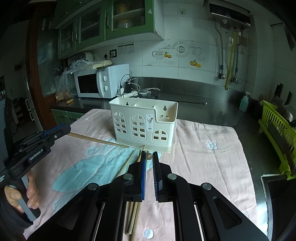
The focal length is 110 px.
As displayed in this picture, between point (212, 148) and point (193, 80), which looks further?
point (193, 80)

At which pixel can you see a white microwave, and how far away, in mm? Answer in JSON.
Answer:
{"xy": [100, 82], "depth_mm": 746}

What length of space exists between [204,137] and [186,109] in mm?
285

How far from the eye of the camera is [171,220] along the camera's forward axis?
0.169 meters

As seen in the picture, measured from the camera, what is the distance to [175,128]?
0.451 meters

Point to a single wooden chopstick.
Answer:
(96,140)

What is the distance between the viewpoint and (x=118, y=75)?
0.808m

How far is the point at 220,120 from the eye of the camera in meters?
0.537

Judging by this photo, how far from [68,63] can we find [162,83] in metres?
1.134

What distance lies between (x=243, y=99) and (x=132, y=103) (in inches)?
33.51

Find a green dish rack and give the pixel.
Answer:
(277,135)

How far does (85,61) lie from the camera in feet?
2.524

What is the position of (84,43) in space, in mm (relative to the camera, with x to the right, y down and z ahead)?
(-539, -695, 663)

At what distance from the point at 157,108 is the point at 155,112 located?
0.212ft

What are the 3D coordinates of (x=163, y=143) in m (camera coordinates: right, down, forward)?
(0.046, 0.050, 0.326)

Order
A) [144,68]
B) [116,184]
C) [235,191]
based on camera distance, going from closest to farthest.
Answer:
1. [116,184]
2. [235,191]
3. [144,68]

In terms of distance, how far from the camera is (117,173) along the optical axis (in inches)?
10.85

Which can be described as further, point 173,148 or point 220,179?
point 173,148

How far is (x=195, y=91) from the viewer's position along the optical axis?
901 millimetres

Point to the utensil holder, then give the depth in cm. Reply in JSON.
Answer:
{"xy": [143, 122], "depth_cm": 30.3}

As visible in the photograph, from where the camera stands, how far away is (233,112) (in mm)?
640
